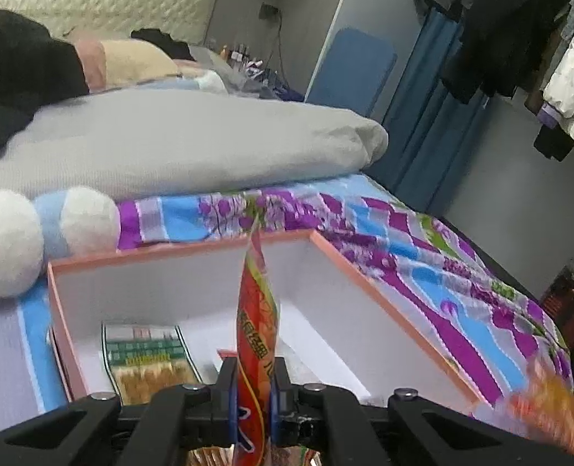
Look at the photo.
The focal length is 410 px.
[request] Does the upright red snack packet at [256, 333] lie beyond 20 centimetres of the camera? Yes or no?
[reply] No
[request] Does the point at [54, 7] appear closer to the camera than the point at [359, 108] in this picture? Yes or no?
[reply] Yes
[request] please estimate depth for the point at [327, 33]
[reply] Roughly 190 centimetres
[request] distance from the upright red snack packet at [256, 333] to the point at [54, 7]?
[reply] Roughly 188 centimetres
